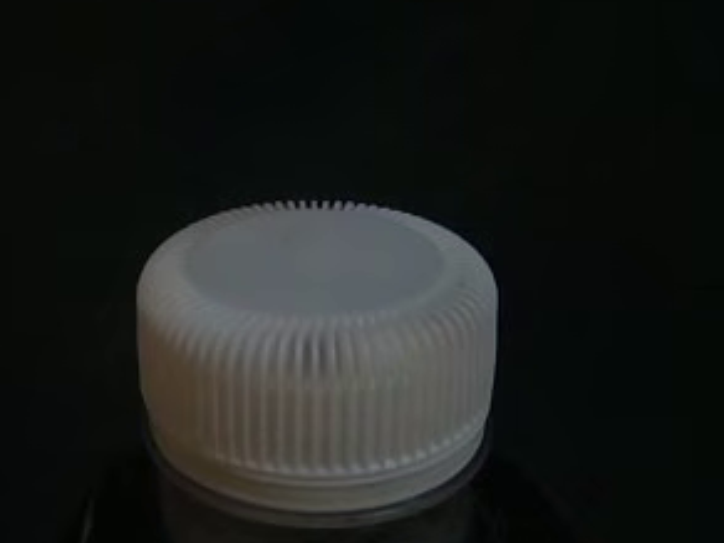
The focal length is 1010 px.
What depth would a depth sensor at the camera report for the spot at pixel (373, 286)?
A) 4.3 centimetres
B) 7.5 centimetres

B) 7.5 centimetres

is the camera less than 10 centimetres away from the white ribbed cap at (316, 353)
A) Yes
B) No

A) Yes

Range to the spot at pixel (231, 355)?
A) 14.8 centimetres
B) 31.5 centimetres
C) 6.9 centimetres

C) 6.9 centimetres

distance camera the spot at pixel (286, 313)
A) 7.0 centimetres
B) 2.3 centimetres
C) 4.1 centimetres

A) 7.0 centimetres

For this image, determine the depth of the spot at pixel (390, 482).
A) 4.9 centimetres
B) 7.4 centimetres
C) 3.2 centimetres

B) 7.4 centimetres

Guess how far the spot at pixel (452, 445) is from the lens.
A) 7.6 centimetres
B) 5.3 centimetres

A) 7.6 centimetres

i need the depth for the spot at pixel (288, 276)
A) 12.8 centimetres
B) 7.6 centimetres

B) 7.6 centimetres

How far from the camera would you say the spot at pixel (187, 502) is?
A) 4.3 centimetres
B) 13.6 centimetres
C) 7.6 centimetres
D) 2.4 centimetres

C) 7.6 centimetres

